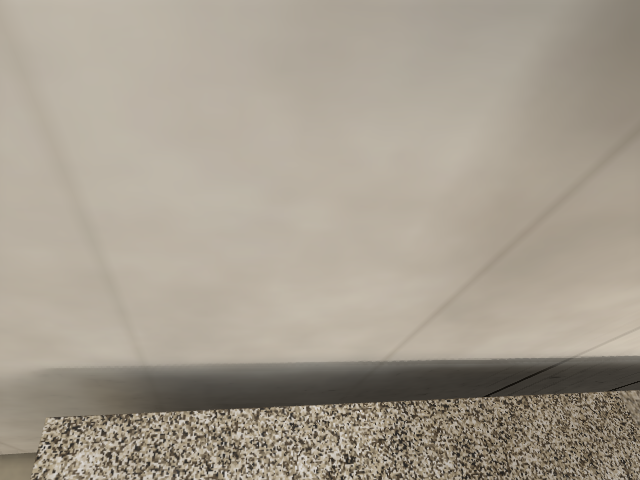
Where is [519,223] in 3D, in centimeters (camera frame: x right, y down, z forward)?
(20.9, -1.7, 43.2)

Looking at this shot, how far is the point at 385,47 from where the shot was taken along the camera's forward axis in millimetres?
251

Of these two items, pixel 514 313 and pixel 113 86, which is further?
pixel 514 313

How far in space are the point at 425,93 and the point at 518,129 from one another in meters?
0.090

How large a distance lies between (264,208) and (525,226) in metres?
0.277

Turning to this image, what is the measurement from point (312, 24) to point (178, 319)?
440 millimetres

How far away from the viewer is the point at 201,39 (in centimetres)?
23.6

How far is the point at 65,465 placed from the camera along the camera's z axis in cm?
59.2

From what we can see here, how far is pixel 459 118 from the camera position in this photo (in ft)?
0.995

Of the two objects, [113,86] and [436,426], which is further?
[436,426]

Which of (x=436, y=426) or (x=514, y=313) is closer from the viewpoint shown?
(x=514, y=313)

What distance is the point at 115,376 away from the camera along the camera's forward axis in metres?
0.742

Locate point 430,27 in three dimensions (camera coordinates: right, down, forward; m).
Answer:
(0.065, -0.125, 0.243)

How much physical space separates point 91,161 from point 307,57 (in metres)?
0.180

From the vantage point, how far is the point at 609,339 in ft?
2.704

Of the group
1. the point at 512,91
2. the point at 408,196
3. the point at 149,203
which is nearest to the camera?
the point at 512,91

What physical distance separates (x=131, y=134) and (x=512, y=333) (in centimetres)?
69.8

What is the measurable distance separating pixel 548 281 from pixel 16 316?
0.689m

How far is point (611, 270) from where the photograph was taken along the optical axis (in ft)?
1.805

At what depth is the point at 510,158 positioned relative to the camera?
0.345 metres

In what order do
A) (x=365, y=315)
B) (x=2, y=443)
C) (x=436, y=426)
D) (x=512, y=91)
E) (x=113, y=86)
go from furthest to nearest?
(x=2, y=443), (x=436, y=426), (x=365, y=315), (x=512, y=91), (x=113, y=86)

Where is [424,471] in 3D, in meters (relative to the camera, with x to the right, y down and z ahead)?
(0.176, 0.390, 0.694)

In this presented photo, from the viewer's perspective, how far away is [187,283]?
47.6 cm
